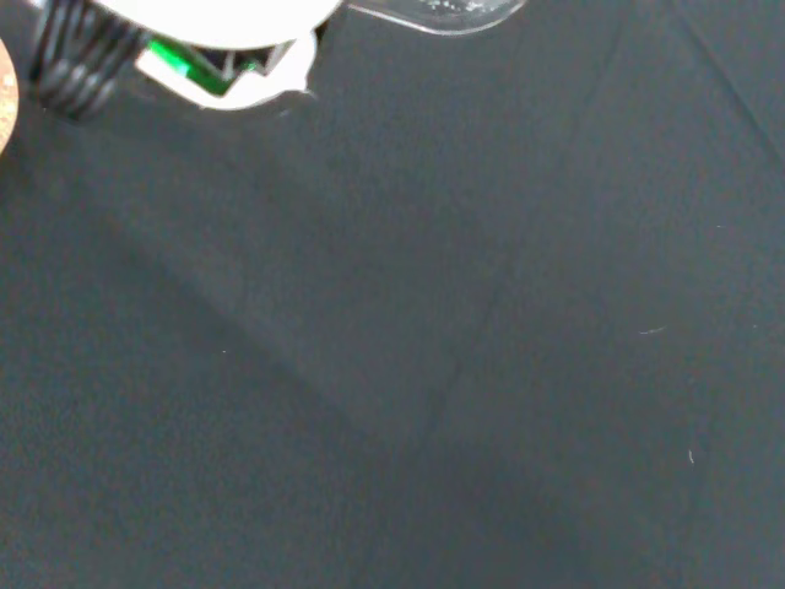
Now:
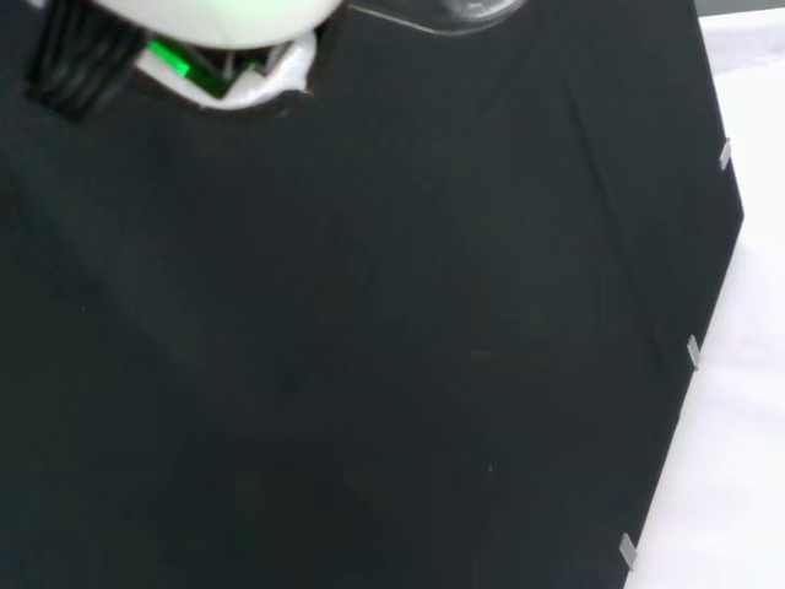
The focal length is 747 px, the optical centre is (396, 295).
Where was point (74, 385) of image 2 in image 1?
[226, 430]
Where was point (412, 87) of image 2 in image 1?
[512, 71]
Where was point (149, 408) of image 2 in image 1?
[302, 441]
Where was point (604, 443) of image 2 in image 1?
out of view
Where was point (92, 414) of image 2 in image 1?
[249, 455]
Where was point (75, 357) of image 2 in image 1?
[222, 403]
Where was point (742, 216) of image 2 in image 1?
out of view
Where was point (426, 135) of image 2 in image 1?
[537, 116]
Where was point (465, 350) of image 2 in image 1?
[630, 332]
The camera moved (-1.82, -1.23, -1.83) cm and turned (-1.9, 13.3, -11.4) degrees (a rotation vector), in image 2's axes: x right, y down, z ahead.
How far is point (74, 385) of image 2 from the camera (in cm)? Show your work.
Same point in image 1: (226, 430)
Lens distortion: small
With the camera's turn undone = (226, 430) rotated by (1.9, -13.3, 11.4) degrees = (8, 358)
Parallax in x = 8 - 74 = -66 px
Pixels from centre = 8 - 396 = -388 px
Depth = (focal length * move right - pixels from centre * move ahead) / parallax = (747 * (-1.82) - (-388) * (-1.83)) / (-66) = (-1359.54 - 710.04) / (-66) = -2069.58 / (-66) = 31.4 cm
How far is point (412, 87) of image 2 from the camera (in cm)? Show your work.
Same point in image 1: (512, 71)
Lens distortion: small
With the camera's turn undone = (512, 71) rotated by (1.9, -13.3, 11.4) degrees = (383, 58)
Parallax in x = 383 - 412 = -29 px
Pixels from centre = 383 - 396 = -13 px
Depth = (focal length * move right - pixels from centre * move ahead) / parallax = (747 * (-1.82) - (-13) * (-1.83)) / (-29) = (-1359.54 - 23.79) / (-29) = -1383.33 / (-29) = 47.7 cm
